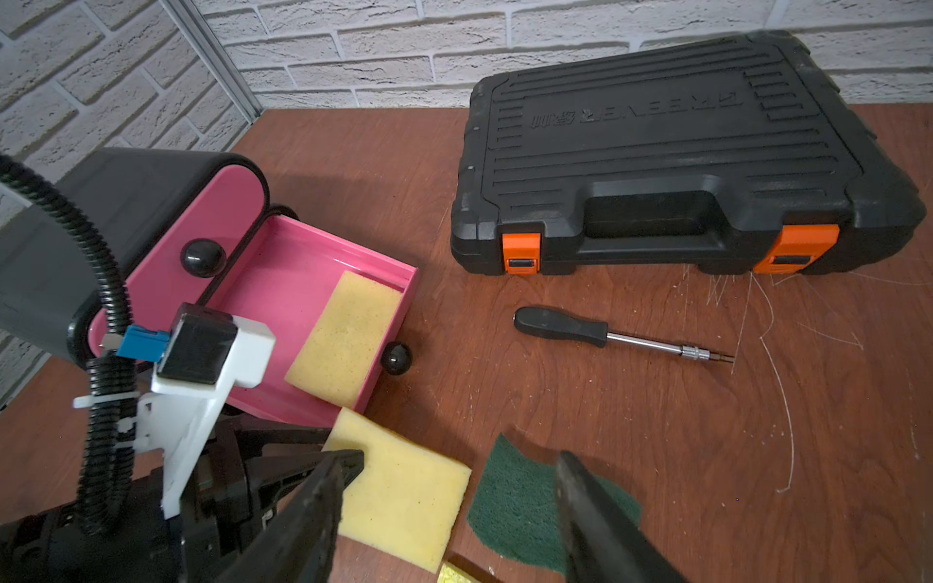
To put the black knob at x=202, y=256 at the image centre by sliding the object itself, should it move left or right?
Right
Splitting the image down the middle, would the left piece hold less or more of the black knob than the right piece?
More
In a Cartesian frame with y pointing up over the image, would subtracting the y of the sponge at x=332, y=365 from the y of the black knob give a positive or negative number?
Positive
